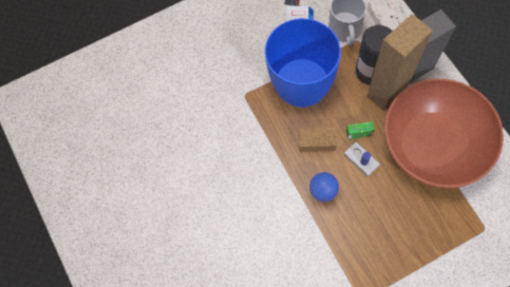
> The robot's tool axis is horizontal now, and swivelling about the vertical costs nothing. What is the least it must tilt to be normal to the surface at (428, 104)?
around 50°
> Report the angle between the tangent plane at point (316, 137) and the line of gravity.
around 90°
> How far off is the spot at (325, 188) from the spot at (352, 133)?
around 13.5 centimetres
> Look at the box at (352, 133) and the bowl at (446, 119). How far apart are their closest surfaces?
around 2.3 centimetres
